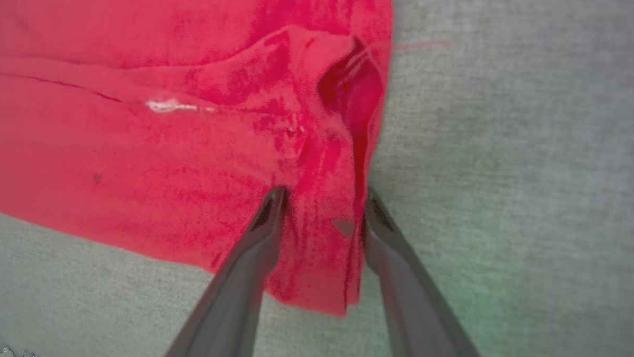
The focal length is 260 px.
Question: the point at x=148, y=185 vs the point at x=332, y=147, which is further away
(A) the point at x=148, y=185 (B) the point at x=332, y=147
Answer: (A)

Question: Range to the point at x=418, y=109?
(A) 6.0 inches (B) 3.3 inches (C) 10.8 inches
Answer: (B)

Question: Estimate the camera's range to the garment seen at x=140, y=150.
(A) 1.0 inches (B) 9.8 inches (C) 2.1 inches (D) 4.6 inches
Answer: (D)

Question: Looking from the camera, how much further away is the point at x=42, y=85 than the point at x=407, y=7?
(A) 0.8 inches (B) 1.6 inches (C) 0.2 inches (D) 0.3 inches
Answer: (B)

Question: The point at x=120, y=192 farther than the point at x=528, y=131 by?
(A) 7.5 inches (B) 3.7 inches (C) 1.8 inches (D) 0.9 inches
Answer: (C)

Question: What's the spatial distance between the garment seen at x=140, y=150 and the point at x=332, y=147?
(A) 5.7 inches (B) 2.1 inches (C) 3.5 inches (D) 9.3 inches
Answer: (C)

